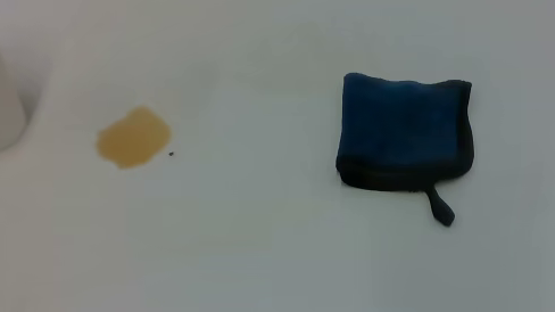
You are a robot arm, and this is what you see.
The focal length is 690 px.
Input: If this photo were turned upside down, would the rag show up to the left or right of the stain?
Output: left
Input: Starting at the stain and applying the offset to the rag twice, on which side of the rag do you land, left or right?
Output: right
